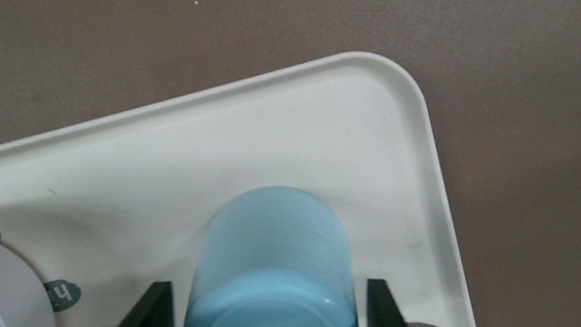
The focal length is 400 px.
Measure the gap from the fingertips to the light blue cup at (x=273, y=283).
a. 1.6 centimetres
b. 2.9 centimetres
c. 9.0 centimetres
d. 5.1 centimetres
d
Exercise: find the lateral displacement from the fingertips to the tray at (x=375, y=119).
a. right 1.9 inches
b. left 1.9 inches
a
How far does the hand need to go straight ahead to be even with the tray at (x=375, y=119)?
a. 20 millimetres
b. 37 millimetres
b
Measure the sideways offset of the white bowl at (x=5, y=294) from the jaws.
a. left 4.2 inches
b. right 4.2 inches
a
